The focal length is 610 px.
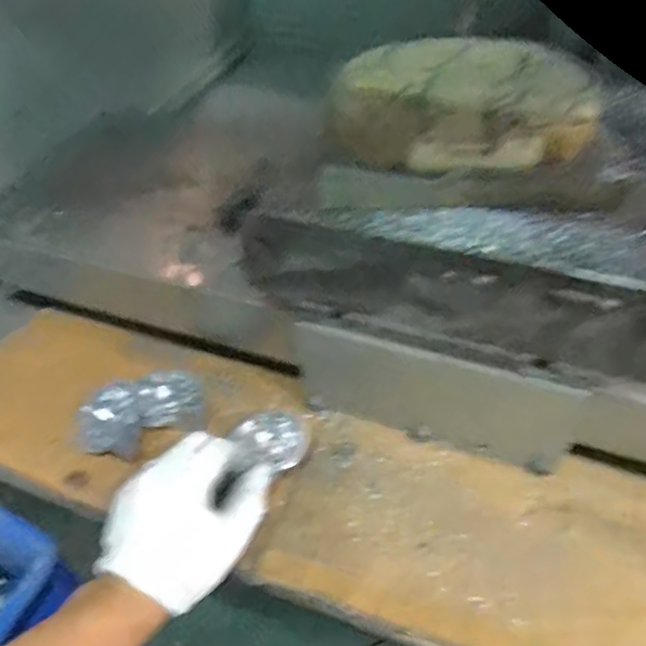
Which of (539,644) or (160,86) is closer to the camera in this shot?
(539,644)

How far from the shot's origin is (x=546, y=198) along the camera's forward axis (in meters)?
0.38

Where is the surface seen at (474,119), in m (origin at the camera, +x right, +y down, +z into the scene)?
(0.099, -0.133, 0.398)

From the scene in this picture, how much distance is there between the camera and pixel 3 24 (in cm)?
70.9

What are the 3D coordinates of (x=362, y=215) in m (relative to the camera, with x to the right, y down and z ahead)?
(0.025, -0.068, 0.386)

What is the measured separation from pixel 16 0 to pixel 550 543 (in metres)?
0.79

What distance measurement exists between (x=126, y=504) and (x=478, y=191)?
1.033ft

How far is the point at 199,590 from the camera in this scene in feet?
1.30

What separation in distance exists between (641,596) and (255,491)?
26.6 cm

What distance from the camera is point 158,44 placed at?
972 mm

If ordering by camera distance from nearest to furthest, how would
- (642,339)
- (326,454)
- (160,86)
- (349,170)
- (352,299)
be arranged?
1. (642,339)
2. (349,170)
3. (352,299)
4. (326,454)
5. (160,86)

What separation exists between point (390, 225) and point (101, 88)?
2.356ft

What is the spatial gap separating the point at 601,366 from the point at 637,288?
6.9 centimetres

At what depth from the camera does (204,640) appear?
1.05 m

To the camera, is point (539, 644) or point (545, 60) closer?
point (539, 644)

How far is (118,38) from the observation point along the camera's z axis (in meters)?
0.90

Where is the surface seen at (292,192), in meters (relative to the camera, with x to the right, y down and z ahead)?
(-0.020, -0.087, 0.404)

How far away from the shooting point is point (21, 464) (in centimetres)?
48.1

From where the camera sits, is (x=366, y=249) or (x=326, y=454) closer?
(x=366, y=249)

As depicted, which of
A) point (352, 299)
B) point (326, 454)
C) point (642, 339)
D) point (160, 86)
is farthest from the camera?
point (160, 86)

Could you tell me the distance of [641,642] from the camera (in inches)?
14.81

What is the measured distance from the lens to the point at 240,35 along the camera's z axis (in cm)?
111.6

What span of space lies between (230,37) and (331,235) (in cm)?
86.3
